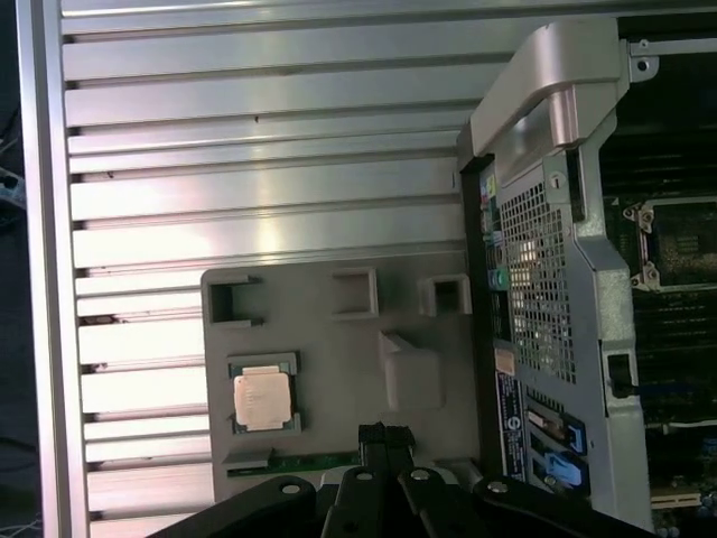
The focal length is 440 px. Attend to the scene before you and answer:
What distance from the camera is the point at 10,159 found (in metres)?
1.15

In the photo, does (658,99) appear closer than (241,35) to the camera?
Yes

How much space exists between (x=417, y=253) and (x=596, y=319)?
17.8 centimetres

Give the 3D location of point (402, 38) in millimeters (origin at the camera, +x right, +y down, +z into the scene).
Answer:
(38, -200, 374)

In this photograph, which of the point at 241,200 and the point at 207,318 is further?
the point at 241,200

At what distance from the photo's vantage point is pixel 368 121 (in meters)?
0.37

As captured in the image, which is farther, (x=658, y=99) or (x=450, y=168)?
(x=450, y=168)

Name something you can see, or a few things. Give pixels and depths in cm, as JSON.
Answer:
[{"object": "holder", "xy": [337, 349], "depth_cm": 35.9}, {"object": "cpu", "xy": [260, 397], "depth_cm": 34.2}]

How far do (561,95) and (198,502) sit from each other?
0.39 meters

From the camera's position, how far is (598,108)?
0.21 meters

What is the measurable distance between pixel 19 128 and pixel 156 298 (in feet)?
3.78

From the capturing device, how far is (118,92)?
0.37 metres

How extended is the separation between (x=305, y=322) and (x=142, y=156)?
19.4 cm

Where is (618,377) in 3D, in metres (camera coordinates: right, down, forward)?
(0.119, 0.047, 0.201)

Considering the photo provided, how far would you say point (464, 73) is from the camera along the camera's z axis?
37.4cm

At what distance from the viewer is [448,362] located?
1.183 feet

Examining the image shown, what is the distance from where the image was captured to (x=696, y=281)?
356mm

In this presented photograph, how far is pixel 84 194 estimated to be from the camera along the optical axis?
0.36 meters
